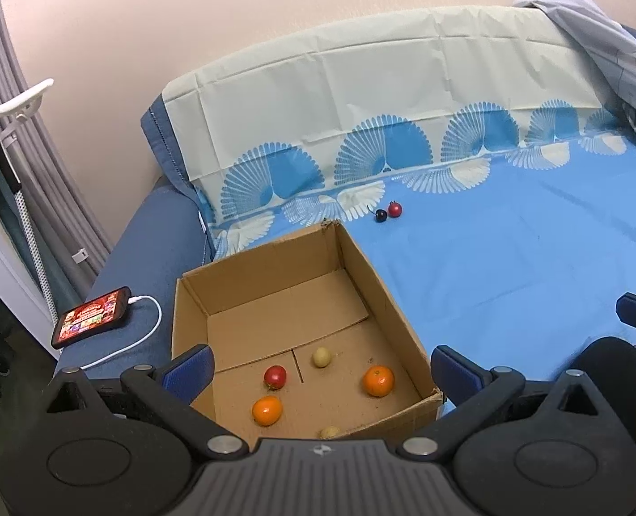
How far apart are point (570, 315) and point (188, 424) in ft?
1.80

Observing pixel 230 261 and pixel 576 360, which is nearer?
pixel 576 360

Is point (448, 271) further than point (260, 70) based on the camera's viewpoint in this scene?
No

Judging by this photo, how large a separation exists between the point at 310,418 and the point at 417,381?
0.475 feet

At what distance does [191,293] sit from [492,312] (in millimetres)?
495

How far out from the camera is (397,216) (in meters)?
0.72

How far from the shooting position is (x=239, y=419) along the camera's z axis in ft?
1.34

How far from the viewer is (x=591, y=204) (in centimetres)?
56.5

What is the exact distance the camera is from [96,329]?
0.40 meters

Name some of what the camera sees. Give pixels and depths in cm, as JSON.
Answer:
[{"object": "cardboard box", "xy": [379, 282], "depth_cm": 40.8}, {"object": "red fruit", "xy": [274, 376], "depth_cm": 43.0}]

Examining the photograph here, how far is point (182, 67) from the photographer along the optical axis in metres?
0.80

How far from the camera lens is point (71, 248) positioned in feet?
2.57

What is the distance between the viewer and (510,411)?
7.5 cm

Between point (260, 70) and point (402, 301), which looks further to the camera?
point (260, 70)

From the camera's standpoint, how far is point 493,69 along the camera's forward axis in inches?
28.51

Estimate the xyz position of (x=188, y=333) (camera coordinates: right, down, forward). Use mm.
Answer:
(-196, 112, 464)

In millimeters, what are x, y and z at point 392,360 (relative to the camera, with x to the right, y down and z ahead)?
(101, 138, 426)

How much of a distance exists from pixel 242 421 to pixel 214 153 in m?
0.63
